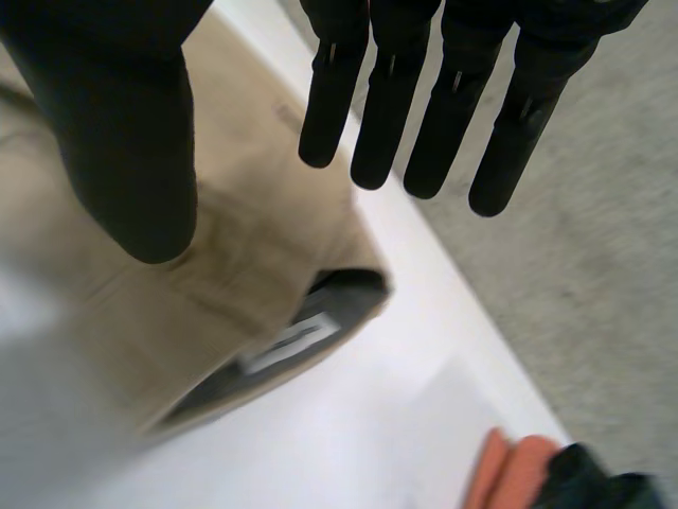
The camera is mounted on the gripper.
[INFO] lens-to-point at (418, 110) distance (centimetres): 61.7
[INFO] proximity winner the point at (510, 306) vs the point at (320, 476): point at (320, 476)
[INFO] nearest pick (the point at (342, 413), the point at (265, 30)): point at (342, 413)
